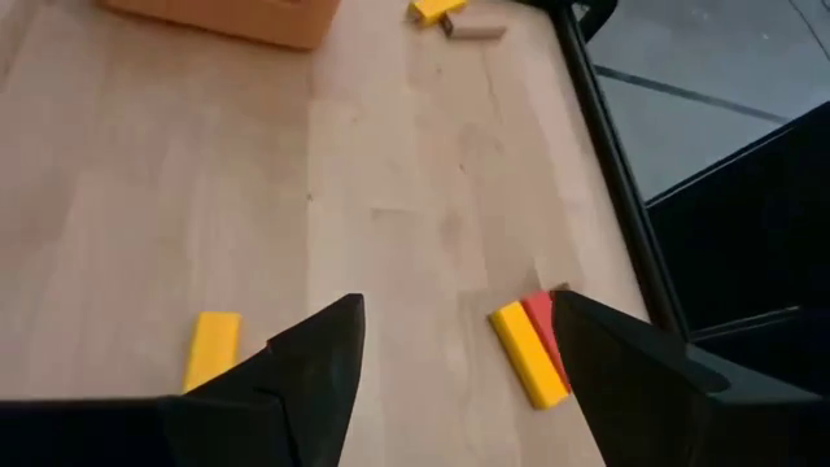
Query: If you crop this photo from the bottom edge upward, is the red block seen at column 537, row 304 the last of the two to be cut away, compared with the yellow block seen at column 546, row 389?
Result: yes
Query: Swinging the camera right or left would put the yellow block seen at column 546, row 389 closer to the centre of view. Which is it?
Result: right
